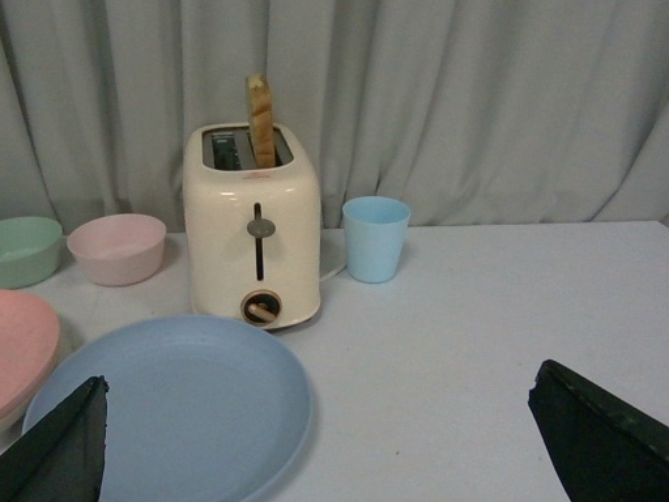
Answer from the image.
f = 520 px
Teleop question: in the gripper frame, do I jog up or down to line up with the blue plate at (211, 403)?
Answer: down
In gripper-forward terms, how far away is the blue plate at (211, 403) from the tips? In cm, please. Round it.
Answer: 25 centimetres
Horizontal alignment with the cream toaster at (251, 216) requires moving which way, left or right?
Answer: left
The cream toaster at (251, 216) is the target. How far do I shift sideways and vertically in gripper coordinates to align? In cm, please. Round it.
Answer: left by 1 centimetre, down by 13 centimetres
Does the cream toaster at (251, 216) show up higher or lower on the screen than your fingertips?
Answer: higher
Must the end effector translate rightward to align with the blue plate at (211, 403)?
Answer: no
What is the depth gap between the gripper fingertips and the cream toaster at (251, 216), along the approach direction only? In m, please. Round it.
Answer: 0.34 metres
